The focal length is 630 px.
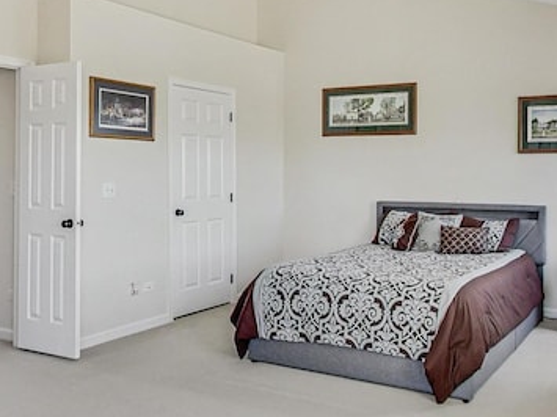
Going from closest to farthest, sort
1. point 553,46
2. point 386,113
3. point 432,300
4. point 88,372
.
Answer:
point 432,300, point 88,372, point 553,46, point 386,113

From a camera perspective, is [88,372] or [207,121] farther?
[207,121]

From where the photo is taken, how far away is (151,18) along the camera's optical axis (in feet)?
17.6

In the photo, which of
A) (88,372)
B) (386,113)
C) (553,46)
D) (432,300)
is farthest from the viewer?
(386,113)

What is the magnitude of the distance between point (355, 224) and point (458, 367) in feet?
10.1

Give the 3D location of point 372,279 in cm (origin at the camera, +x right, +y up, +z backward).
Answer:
(60, -45, -396)

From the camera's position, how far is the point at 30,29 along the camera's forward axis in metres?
4.99

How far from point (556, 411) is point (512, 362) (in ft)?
2.77

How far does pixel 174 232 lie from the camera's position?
18.7ft

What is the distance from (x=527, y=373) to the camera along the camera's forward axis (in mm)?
3932

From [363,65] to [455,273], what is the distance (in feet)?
9.51

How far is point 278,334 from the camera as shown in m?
4.18

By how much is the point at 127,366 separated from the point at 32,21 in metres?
2.68

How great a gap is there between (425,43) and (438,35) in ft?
0.48

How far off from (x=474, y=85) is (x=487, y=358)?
284 cm

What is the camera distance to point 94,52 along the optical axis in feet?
16.3

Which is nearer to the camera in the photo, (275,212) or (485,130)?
(485,130)

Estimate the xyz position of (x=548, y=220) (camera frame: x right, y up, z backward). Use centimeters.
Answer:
(240, -11, -534)

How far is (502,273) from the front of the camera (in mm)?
4381

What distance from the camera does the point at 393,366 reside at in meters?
3.77

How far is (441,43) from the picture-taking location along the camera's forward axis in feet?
19.0

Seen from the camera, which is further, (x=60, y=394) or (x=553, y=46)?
(x=553, y=46)

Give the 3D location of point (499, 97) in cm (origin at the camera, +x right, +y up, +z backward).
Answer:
(203, 102, -551)
